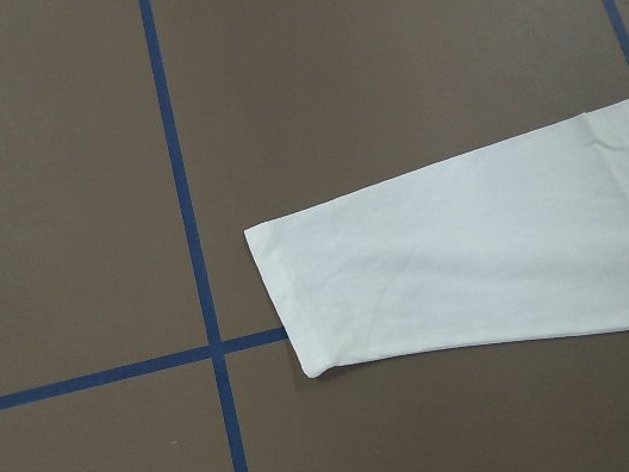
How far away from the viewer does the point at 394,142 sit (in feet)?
1.535

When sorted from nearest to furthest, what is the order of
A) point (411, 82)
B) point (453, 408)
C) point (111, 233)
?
1. point (453, 408)
2. point (111, 233)
3. point (411, 82)

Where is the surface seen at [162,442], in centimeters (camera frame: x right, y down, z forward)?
(-11.4, 15.6, 41.1)

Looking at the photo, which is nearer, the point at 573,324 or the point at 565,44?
the point at 573,324

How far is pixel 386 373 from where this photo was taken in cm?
42.2

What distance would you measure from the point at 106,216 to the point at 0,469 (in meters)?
0.208

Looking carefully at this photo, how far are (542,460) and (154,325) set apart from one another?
312mm

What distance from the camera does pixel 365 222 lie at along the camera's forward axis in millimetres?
451

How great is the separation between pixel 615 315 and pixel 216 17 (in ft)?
1.363

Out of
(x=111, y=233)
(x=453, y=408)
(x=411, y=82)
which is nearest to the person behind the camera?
(x=453, y=408)

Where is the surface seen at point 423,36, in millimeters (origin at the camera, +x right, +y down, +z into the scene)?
(95, -174, 492)

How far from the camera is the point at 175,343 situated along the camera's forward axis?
0.428 metres

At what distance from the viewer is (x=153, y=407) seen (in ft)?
1.368

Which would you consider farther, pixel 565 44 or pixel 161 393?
pixel 565 44

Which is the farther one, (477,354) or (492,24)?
(492,24)

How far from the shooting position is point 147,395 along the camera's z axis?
1.374 ft

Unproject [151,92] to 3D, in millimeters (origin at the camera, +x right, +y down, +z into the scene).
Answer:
(-140, -123, 481)

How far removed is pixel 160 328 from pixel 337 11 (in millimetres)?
313

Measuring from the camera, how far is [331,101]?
477 mm

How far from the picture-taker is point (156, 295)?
1.437 ft

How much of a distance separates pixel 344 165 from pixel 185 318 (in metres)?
0.180

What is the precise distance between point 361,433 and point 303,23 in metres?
0.349

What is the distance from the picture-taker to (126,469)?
0.406m
